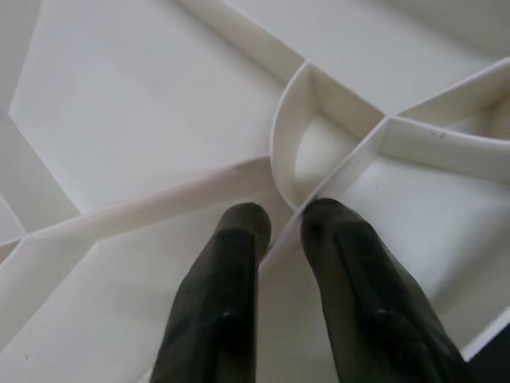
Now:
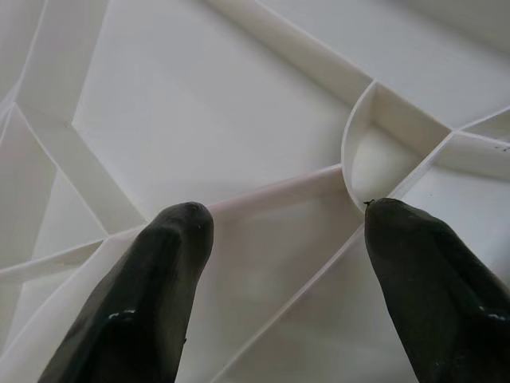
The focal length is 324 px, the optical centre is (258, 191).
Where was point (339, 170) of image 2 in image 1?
[267, 159]
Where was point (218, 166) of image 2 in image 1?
[148, 156]
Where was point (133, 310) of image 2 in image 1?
on the gripper
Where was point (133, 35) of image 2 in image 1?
[66, 15]
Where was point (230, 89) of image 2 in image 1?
[165, 74]
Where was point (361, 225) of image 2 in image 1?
[289, 220]
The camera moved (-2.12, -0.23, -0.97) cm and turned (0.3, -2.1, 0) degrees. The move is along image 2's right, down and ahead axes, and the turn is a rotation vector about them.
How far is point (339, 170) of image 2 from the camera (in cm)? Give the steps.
Same point in image 1: (267, 159)
Lens distortion: small
Without the rotation = (267, 159) rotated by (-0.3, 2.1, 0) degrees = (279, 161)
Parallax in x = 279 - 339 = -60 px
Pixels from centre = 279 - 258 = 21 px
Depth = (focal length · move right - pixels from centre · move ahead) / parallax = (324 · (-2.12) - 21 · (-0.97)) / (-60) = (-686.88 - (-20.37)) / (-60) = -666.51 / (-60) = 11.1 cm
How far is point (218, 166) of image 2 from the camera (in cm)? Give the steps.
Same point in image 1: (148, 156)
Lens distortion: small
Without the rotation = (148, 156) rotated by (-0.3, 2.1, 0) degrees = (161, 158)
Parallax in x = 161 - 218 = -57 px
Pixels from centre = 161 - 258 = -97 px
Depth = (focal length · move right - pixels from centre · move ahead) / parallax = (324 · (-2.12) - (-97) · (-0.97)) / (-57) = (-686.88 - 94.09) / (-57) = -780.97 / (-57) = 13.7 cm
